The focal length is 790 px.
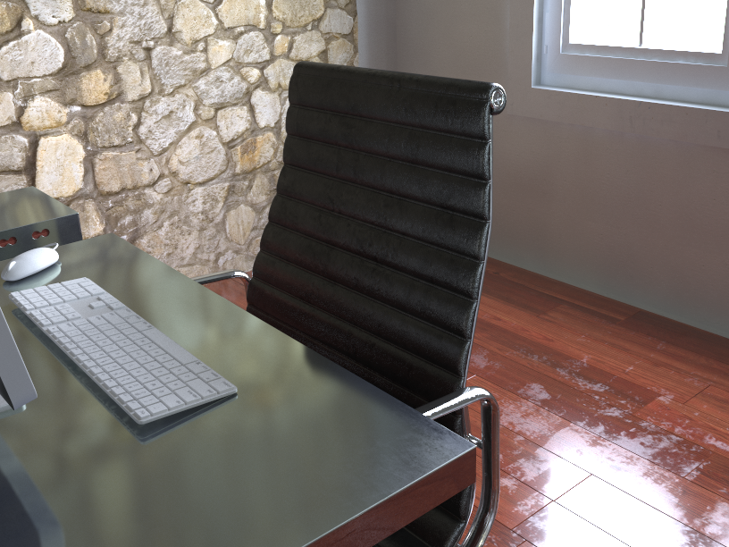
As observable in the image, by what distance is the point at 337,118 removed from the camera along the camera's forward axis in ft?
3.97

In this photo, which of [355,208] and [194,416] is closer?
[194,416]

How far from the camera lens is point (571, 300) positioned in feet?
9.19

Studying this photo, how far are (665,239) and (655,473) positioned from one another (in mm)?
986

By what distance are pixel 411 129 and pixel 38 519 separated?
2.22ft

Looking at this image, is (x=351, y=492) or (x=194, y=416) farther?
(x=194, y=416)

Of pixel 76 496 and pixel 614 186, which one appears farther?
pixel 614 186

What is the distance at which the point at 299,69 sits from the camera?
126 cm

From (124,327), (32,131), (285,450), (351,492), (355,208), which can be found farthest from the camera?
(32,131)

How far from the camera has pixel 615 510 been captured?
5.91ft

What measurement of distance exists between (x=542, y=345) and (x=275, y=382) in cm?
174

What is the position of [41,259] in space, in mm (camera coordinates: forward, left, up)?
(1229, 509, 21)

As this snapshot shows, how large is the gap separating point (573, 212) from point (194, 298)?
2.06 m

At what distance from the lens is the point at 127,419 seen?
0.84 m

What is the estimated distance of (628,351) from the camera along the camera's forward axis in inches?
96.6

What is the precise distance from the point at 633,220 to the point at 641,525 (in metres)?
1.25

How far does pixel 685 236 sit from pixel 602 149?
399mm

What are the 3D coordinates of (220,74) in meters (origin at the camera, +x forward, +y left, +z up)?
(2.82, 0.53, 0.72)

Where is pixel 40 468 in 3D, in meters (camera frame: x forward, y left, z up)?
(0.77, 0.31, -0.19)

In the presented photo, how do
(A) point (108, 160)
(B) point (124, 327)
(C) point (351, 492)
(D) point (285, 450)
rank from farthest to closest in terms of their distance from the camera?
1. (A) point (108, 160)
2. (B) point (124, 327)
3. (D) point (285, 450)
4. (C) point (351, 492)

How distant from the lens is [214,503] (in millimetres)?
713

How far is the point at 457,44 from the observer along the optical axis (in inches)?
122

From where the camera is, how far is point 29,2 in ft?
7.61
